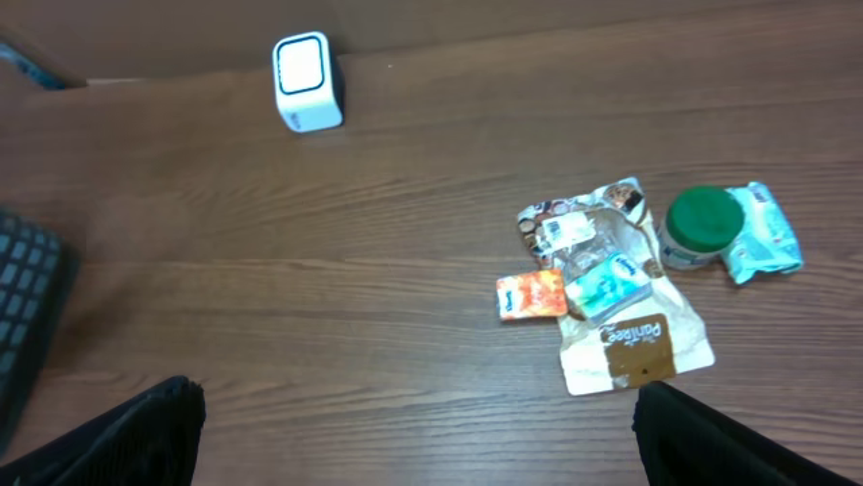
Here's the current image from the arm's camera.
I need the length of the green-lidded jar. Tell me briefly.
Somewhere around 94 millimeters.
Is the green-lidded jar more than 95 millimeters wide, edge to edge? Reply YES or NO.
NO
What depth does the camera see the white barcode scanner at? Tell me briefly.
649 millimeters from the camera.
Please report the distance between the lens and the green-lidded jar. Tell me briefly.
430 millimeters.
